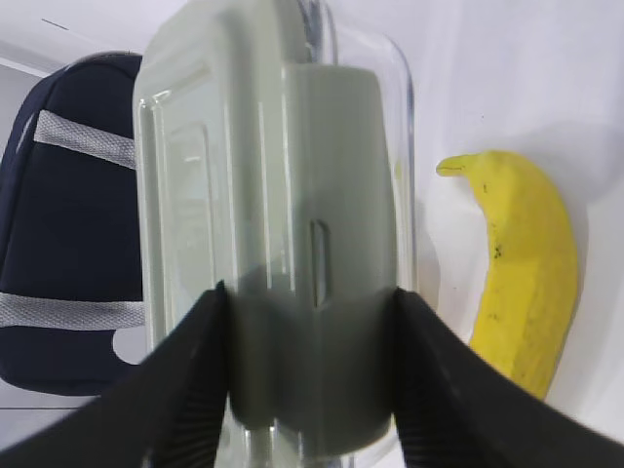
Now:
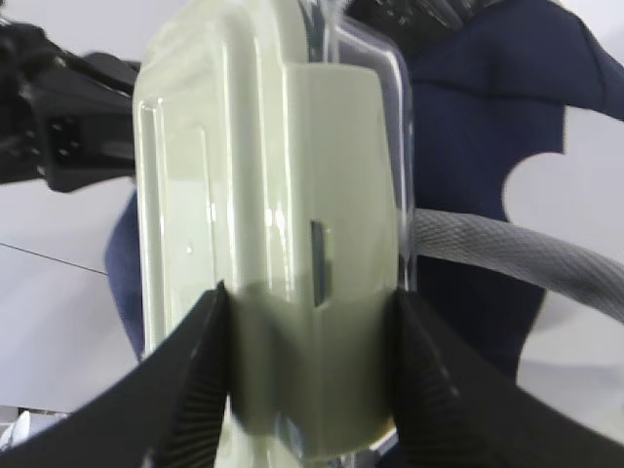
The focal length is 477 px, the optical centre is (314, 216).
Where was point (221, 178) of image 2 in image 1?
moved
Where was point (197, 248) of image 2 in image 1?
moved
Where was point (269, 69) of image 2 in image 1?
moved
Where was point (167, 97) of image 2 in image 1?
moved
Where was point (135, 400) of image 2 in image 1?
on the gripper
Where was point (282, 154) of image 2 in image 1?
moved
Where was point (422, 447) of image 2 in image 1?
on the gripper
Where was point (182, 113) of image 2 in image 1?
moved
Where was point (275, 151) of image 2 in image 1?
moved
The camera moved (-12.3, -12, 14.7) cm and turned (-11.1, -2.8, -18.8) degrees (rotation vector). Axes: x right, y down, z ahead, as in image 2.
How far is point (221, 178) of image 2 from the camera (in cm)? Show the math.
Same point in image 1: it moved, so can't triangulate
Depth ≈ 11.8 cm
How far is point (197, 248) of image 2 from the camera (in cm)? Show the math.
Same point in image 1: it moved, so can't triangulate
Depth ≈ 13.6 cm
